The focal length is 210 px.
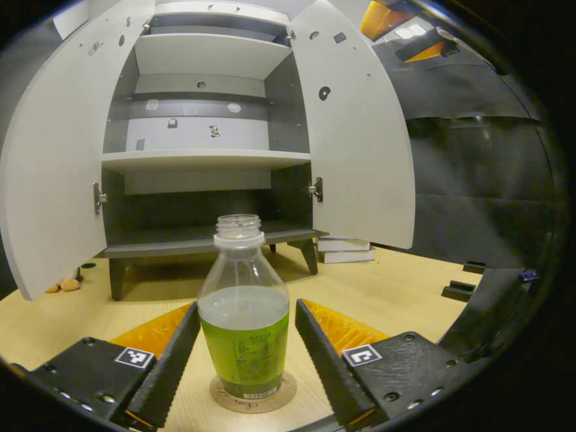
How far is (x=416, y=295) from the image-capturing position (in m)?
0.388

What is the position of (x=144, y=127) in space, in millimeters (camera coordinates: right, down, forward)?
(-435, -321, 489)

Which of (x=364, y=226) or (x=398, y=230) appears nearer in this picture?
(x=398, y=230)

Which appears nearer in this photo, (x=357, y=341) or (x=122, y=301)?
(x=357, y=341)

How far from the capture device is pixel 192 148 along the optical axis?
582mm

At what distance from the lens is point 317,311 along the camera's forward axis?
0.125m

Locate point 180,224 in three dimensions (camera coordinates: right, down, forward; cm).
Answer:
(-32.7, 3.0, 57.8)

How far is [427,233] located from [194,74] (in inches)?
55.51

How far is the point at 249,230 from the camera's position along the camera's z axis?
0.127 m

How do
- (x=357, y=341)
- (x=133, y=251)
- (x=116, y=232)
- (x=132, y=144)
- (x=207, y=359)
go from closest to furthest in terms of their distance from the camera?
(x=357, y=341) → (x=207, y=359) → (x=133, y=251) → (x=116, y=232) → (x=132, y=144)

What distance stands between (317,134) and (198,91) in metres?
0.474

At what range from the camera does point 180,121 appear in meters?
0.548

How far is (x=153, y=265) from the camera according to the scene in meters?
0.527

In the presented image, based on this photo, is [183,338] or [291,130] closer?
[183,338]

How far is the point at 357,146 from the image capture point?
14.19 inches

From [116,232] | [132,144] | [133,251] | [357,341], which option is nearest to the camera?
[357,341]

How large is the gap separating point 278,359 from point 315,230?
0.385 metres

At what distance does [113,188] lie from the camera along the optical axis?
343 mm

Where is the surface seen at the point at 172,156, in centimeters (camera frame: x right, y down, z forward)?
(-21.0, -12.7, 33.0)

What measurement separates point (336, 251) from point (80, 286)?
738 mm

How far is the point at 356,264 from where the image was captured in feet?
1.973

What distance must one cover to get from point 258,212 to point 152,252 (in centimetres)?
42.6

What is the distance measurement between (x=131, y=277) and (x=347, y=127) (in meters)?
0.667
